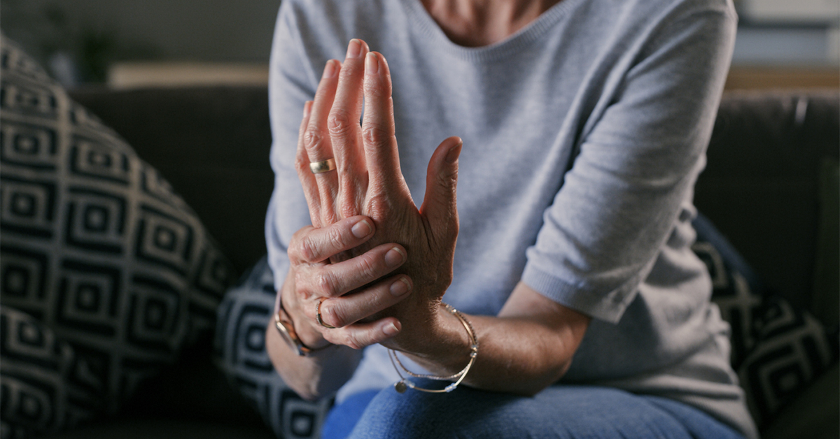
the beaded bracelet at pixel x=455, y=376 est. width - 60 mm
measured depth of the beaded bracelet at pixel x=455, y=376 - 484 mm
